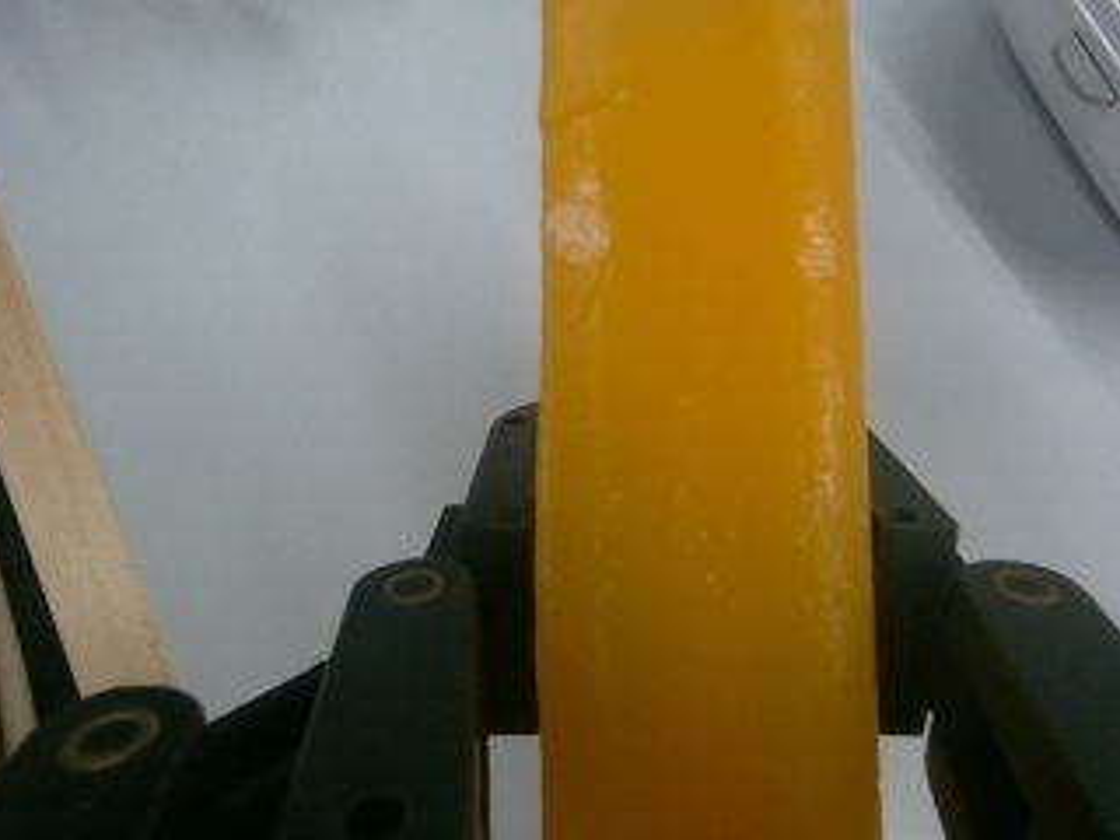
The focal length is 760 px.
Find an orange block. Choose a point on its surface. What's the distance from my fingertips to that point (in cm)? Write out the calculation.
Where the fingertips would meet: pixel (668, 463), depth ~ 11.2 cm
Orange block: pixel (705, 351), depth ~ 7.1 cm
Forward = object depth - fingertip depth = 7.1 - 11.2 = -4.1 cm
Right of the fingertips ~ 0.0 cm
Down from the fingertips ~ -1.3 cm
Distance = sqrt(forward**2 + right**2 + down**2) = sqrt((-4.1)**2 + 0.0**2 + (-1.3)**2) = 4.3 cm
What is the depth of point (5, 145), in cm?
21.4
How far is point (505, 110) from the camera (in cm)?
22.2
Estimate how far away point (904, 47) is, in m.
0.23
